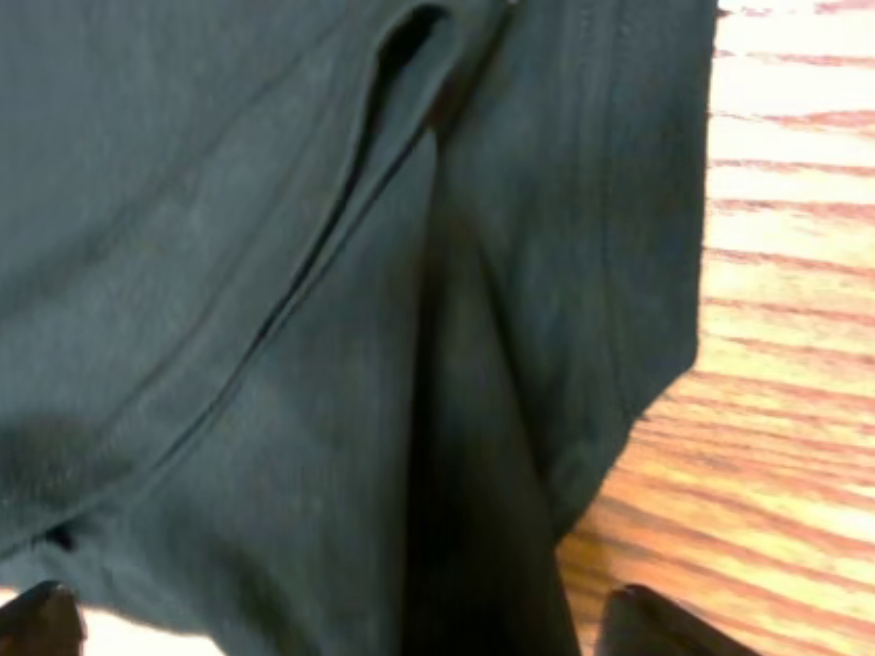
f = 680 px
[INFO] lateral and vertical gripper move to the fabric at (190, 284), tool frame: left: 4 centimetres and up: 2 centimetres
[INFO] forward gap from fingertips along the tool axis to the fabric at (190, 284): 9 centimetres
